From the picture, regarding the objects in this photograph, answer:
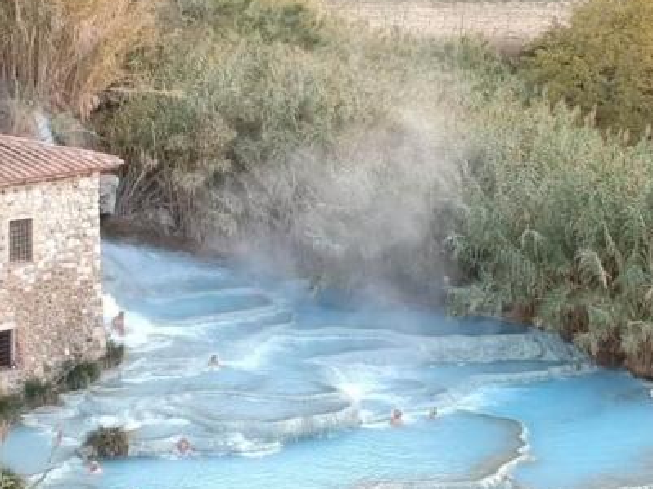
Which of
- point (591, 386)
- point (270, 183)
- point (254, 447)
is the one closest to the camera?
point (254, 447)

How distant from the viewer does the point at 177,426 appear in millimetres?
22805

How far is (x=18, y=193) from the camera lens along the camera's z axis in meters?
23.5

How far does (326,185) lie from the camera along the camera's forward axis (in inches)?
1266

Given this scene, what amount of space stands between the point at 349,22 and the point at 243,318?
1577cm

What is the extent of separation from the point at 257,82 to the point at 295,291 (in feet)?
19.3

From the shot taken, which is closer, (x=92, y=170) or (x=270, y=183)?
(x=92, y=170)

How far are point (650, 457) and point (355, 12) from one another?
25572mm

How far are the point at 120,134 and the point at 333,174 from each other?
508 centimetres

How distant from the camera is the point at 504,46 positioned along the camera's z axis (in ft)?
148

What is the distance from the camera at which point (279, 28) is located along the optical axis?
132 feet

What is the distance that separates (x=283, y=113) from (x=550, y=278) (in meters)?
8.13

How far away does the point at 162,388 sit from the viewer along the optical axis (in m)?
24.5

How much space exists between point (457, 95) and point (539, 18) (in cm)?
1465

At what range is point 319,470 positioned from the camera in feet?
70.5

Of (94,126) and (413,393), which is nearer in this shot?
(413,393)

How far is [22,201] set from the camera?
23.5 m

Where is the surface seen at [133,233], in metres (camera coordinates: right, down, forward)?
(-4.16, -0.25, 33.76)

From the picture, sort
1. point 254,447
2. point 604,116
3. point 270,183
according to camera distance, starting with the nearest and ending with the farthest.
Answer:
point 254,447
point 270,183
point 604,116

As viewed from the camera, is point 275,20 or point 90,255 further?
point 275,20

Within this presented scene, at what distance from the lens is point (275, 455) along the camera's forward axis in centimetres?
2210

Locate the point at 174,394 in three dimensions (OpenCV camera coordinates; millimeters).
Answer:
(-2348, 2321, 24150)

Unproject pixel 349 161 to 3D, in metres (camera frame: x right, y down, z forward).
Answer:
(0.47, -1.72, 32.59)
